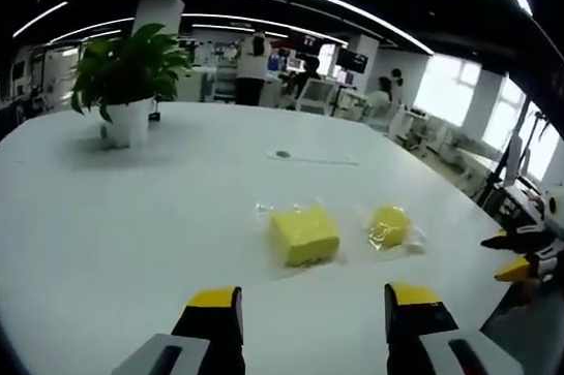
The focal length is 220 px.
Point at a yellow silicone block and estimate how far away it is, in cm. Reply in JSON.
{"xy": [304, 237], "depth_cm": 30.2}
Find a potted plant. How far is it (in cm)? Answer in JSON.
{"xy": [141, 83], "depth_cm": 36.3}
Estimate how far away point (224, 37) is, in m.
4.856
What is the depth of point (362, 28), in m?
4.933
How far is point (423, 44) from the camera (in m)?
4.200
